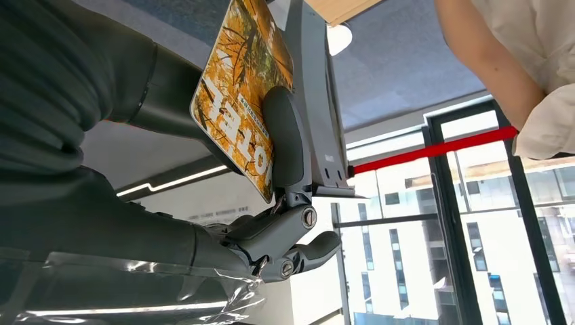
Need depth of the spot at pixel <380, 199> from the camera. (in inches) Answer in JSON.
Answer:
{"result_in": 154}
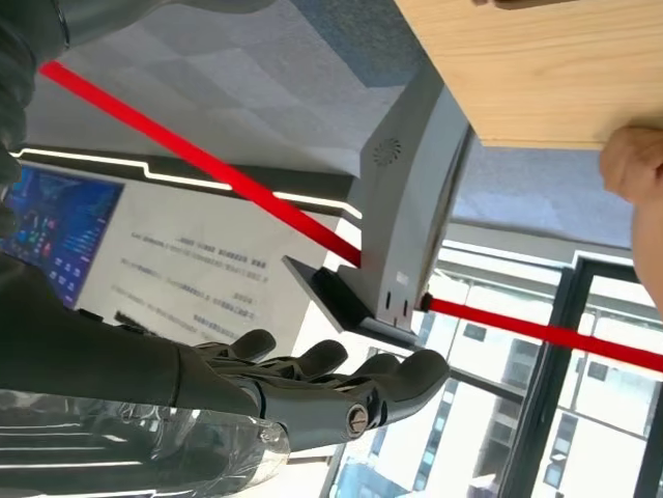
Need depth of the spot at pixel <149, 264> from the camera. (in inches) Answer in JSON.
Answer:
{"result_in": 180}
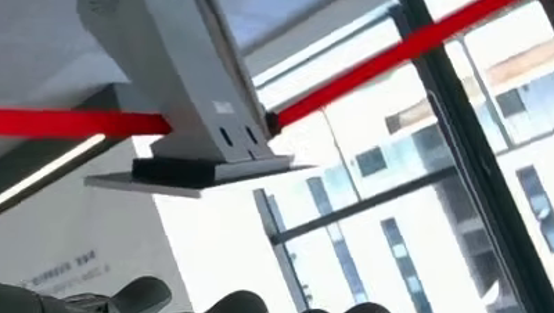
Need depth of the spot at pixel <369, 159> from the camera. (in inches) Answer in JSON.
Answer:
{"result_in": 160}
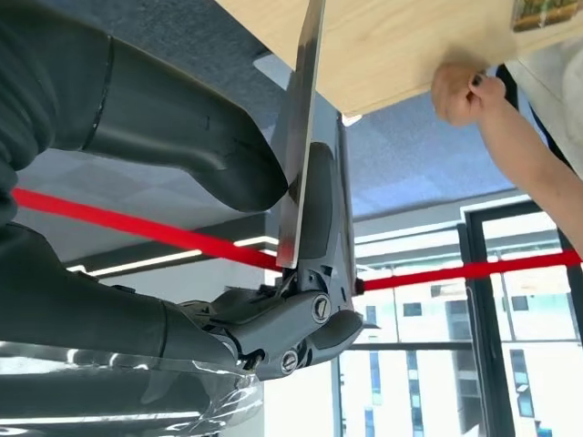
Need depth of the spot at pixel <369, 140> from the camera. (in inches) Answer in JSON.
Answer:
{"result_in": 89}
